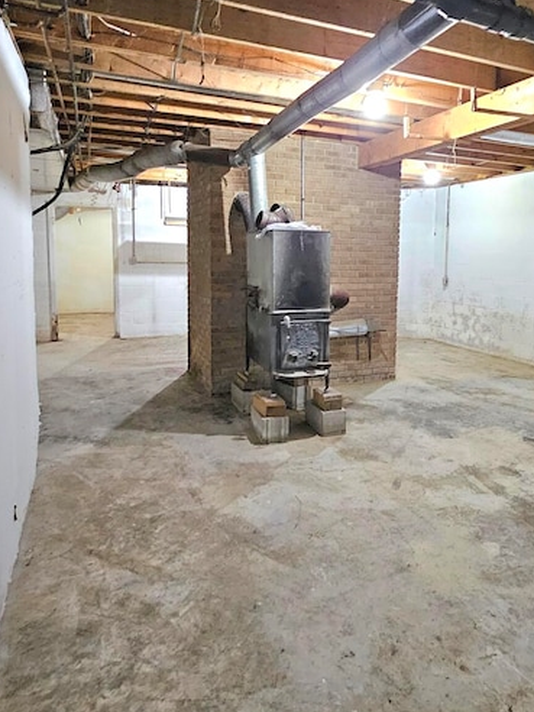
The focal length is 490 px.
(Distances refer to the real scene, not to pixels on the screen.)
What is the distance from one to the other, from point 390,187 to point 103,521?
4096 millimetres

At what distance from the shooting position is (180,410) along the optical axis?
4.43m

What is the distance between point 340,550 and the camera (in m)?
2.31

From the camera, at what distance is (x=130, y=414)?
435 centimetres

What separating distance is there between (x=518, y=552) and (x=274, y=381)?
2.23m

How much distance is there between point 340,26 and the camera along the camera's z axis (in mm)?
2270

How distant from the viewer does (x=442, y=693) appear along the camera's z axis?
5.11 feet

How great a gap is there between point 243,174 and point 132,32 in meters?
1.96

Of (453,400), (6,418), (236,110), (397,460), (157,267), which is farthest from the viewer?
(157,267)

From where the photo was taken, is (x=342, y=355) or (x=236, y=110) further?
(x=342, y=355)

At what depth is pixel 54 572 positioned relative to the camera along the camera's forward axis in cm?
230

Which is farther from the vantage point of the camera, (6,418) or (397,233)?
(397,233)

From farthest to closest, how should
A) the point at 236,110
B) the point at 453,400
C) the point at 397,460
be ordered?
the point at 453,400 > the point at 236,110 > the point at 397,460

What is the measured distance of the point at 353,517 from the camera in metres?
2.58

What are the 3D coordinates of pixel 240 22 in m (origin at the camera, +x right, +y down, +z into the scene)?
(-0.13, -1.81, 2.49)

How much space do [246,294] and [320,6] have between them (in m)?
2.59

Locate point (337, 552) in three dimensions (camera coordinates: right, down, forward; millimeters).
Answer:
(338, 862, 2301)

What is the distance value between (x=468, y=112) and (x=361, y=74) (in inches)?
69.8

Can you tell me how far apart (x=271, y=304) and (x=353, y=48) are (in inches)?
71.4

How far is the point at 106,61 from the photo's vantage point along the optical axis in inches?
120

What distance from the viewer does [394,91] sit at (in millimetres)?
3294

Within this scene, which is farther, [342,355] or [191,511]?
[342,355]

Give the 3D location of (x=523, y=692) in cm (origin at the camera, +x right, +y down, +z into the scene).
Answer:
(79, 101, 154)
